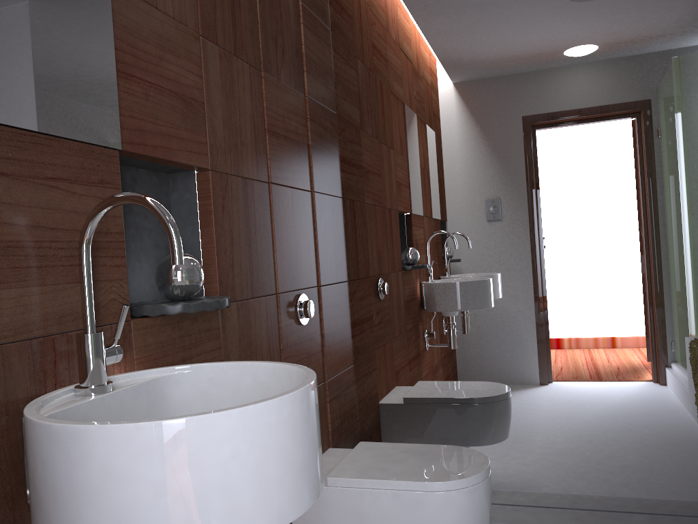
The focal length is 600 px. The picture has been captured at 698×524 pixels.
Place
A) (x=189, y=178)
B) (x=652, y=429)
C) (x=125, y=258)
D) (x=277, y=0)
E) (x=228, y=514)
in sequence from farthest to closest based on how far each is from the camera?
(x=652, y=429) → (x=277, y=0) → (x=189, y=178) → (x=125, y=258) → (x=228, y=514)

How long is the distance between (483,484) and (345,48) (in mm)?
1593

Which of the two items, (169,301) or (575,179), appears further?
(575,179)

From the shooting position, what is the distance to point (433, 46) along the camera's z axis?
2178 mm

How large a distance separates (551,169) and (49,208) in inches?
63.8

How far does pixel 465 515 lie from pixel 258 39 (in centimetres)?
142

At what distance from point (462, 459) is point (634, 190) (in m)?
1.04

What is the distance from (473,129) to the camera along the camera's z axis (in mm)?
2141

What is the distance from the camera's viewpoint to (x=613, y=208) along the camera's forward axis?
6.57 feet

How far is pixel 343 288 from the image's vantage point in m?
2.24

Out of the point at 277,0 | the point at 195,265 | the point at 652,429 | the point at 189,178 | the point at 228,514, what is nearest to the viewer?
the point at 228,514

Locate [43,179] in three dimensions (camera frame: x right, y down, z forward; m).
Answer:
(-0.48, -0.13, 0.95)

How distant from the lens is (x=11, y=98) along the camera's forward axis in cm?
90

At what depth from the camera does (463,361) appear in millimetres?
2177

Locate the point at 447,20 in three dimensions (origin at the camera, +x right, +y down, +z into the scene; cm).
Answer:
(35, -86, 216)

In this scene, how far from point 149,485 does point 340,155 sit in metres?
1.75

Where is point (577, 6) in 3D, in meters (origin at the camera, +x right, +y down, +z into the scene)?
(0.76, -0.85, 2.02)

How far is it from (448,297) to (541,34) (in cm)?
96

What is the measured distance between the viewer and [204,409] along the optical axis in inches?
43.4

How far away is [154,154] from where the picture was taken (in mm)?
1230

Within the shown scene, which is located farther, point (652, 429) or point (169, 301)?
point (652, 429)

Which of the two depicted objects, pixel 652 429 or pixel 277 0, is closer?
pixel 277 0

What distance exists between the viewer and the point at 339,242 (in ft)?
7.31
